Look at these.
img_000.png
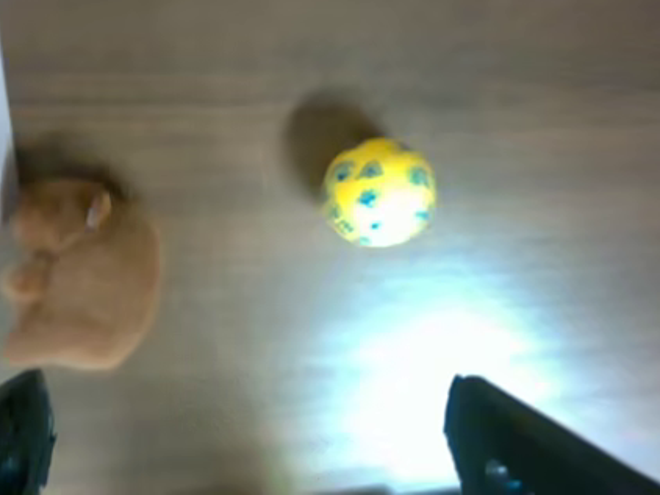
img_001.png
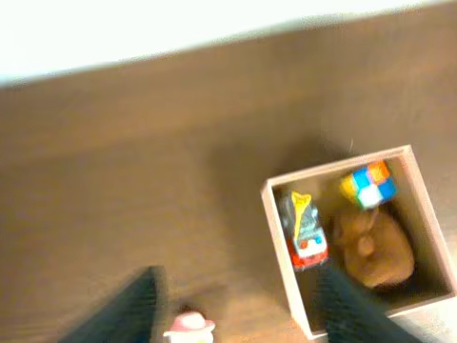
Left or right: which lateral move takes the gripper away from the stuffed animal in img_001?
Left.
